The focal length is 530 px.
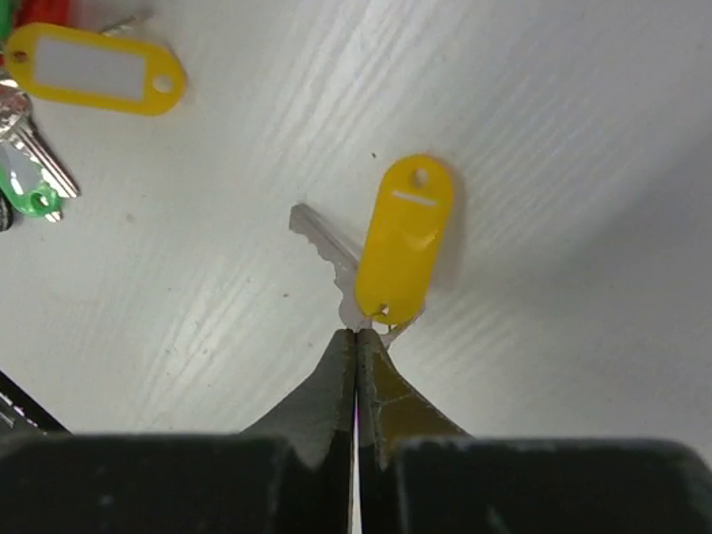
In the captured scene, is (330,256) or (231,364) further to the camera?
(231,364)

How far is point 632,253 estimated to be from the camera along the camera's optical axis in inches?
5.37

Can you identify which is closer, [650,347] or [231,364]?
[650,347]

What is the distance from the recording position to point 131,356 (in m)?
0.24

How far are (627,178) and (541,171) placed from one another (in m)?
0.02

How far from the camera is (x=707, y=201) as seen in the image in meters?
0.12

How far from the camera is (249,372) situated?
0.692 ft

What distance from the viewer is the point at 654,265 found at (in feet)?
0.44

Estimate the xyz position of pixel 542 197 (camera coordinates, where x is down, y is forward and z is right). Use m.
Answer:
(-0.018, 0.140, 0.050)

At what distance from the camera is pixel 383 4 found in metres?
0.14

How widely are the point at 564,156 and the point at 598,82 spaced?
0.02 m

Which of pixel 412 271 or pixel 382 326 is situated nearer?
pixel 412 271

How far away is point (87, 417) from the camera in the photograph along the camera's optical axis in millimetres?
273

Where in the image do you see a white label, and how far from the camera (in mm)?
(94, 68), 162 mm

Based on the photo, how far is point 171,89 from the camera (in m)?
0.17

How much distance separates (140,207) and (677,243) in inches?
6.91

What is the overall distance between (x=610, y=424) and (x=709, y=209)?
0.228 ft

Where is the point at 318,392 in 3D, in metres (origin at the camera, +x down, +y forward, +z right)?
(0.023, 0.097, -0.007)
